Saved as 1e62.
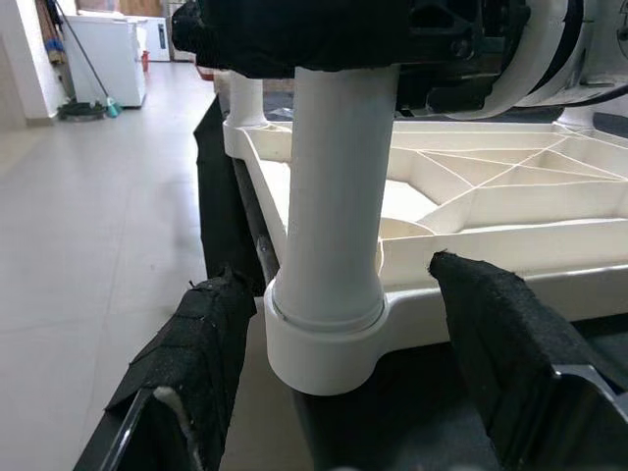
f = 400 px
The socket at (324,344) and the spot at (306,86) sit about 97 mm from each other.
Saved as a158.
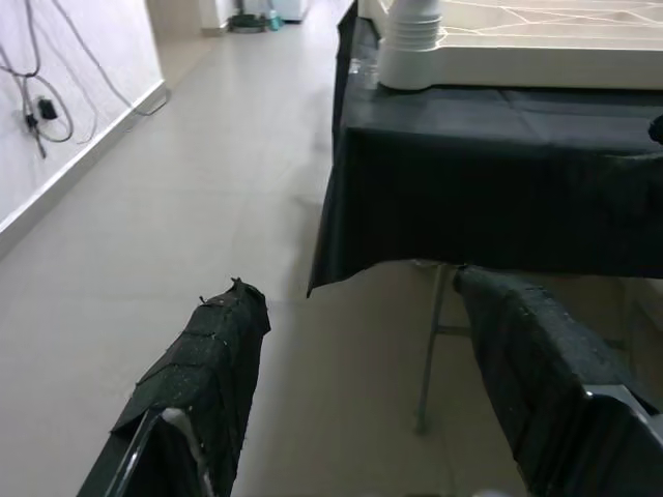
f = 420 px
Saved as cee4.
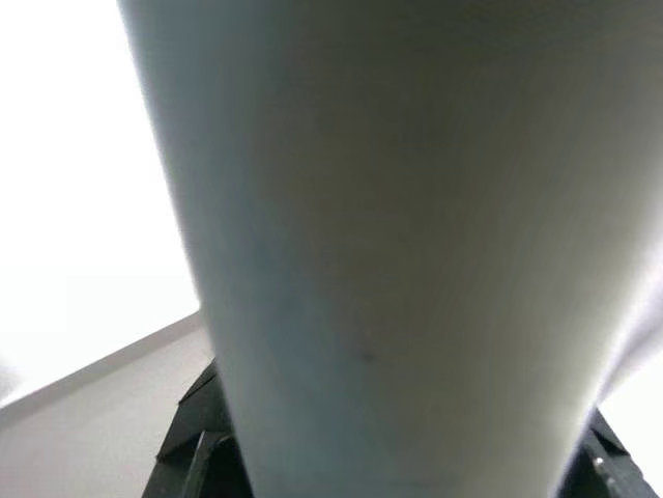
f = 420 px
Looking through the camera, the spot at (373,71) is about 103 mm away.
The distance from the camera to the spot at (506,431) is 78 mm.
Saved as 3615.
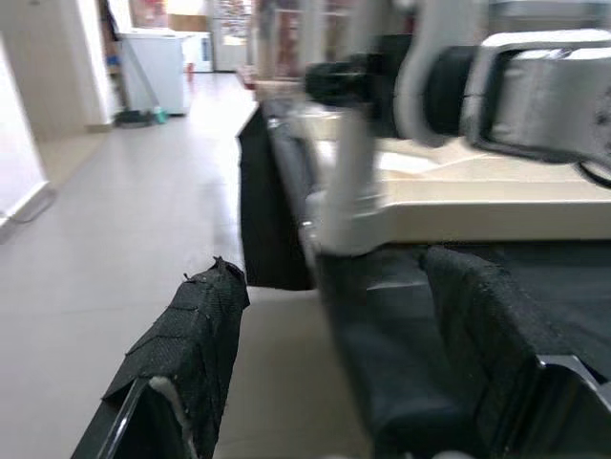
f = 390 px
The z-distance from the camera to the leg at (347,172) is 288 mm.
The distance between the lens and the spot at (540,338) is 63 mm.
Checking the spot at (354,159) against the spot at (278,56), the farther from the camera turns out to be the spot at (278,56).
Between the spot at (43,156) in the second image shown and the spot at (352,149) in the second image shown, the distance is 1440 mm.
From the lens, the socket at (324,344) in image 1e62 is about 158 mm away.
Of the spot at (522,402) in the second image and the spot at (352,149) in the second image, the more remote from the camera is the spot at (352,149) in the second image.
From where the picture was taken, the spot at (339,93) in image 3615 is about 254 mm away.
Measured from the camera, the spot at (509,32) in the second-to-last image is 104 mm away.
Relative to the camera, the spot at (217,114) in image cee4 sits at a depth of 69 mm.
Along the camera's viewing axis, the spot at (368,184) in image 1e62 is 137 mm out.
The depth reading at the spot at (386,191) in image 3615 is 325 mm.
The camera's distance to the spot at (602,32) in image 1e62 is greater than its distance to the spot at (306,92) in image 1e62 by 26 mm.
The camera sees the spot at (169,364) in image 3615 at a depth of 62 mm.
